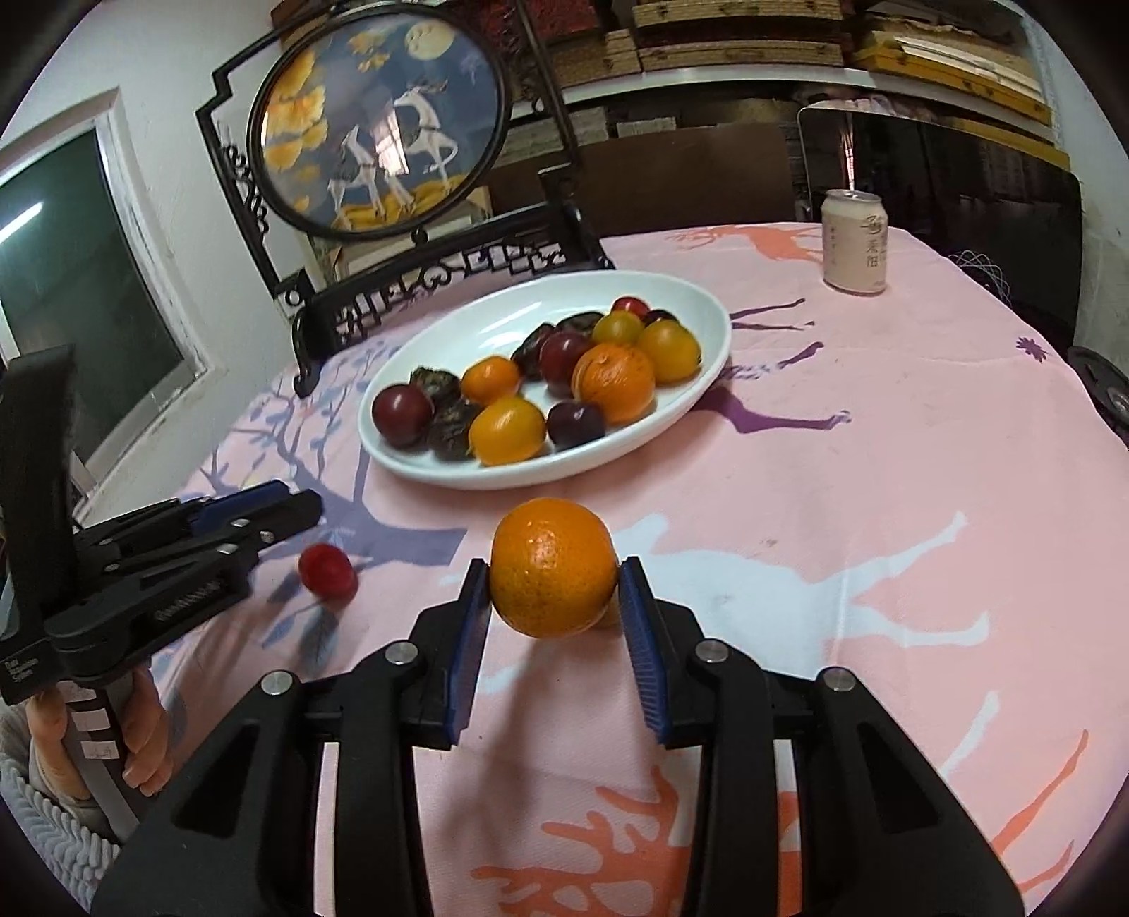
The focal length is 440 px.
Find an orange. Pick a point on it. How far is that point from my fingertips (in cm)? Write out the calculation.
Where the fingertips would meet: pixel (561, 580), depth ≈ 12.9 cm
Orange: pixel (554, 565), depth ≈ 11.0 cm
Forward = object depth - fingertip depth = 11.0 - 12.9 = -1.9 cm
Right of the fingertips ≈ -0.2 cm
Down from the fingertips ≈ -0.9 cm
Distance = √(forward² + right² + down²) = √((-1.9)² + (-0.2)² + (-0.9)²) = 2.1 cm
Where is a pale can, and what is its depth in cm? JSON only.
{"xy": [856, 224], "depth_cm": 26.0}
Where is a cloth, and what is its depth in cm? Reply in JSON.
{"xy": [895, 492], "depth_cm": 15.6}
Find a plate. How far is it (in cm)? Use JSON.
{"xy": [495, 323], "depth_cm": 37.0}
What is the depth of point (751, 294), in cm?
33.5
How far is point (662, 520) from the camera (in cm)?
19.1
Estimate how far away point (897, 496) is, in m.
0.154
